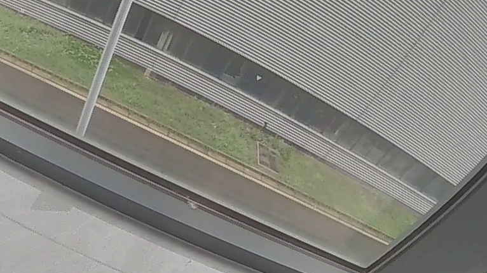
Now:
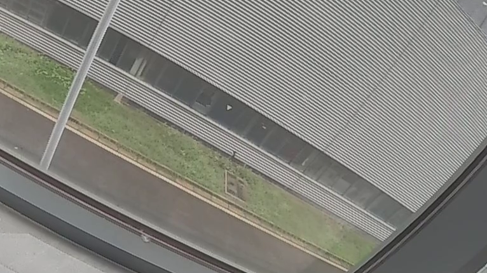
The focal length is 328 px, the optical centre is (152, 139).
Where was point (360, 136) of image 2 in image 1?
[394, 102]
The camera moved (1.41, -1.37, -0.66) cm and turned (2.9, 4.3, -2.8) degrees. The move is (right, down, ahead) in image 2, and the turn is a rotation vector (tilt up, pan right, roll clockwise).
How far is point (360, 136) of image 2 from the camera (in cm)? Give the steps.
In image 1: (394, 102)
Lens distortion: too large to triangulate
Depth by eye: about 54.1 cm
